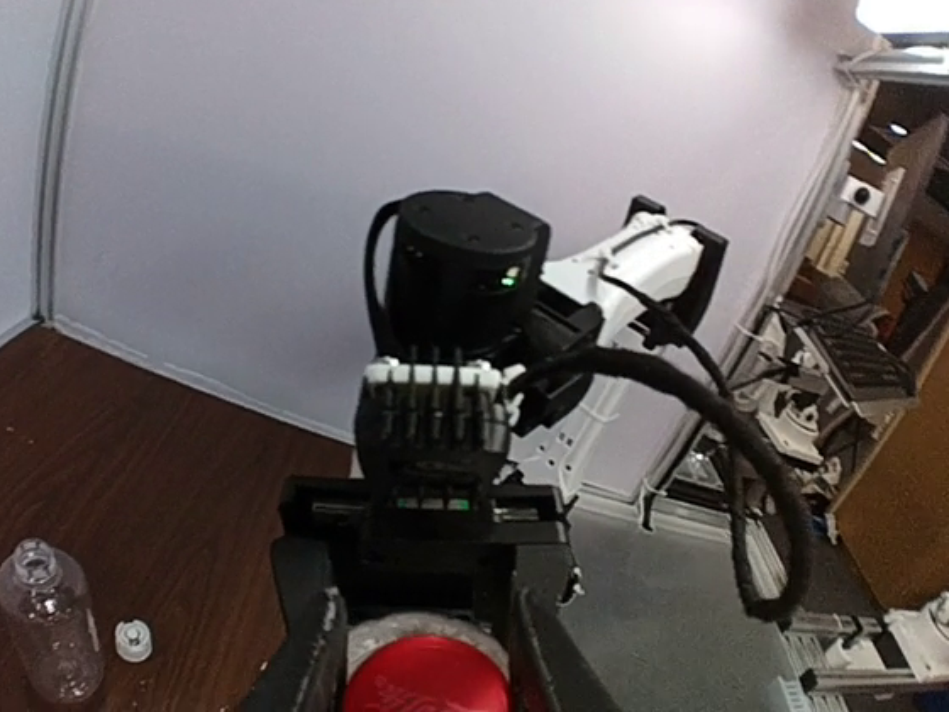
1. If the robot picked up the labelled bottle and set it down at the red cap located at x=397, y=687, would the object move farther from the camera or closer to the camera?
closer
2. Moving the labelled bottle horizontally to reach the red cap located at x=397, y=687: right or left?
right
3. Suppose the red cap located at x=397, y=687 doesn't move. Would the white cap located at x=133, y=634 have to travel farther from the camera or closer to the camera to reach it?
closer
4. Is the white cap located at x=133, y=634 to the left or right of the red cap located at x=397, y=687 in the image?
left
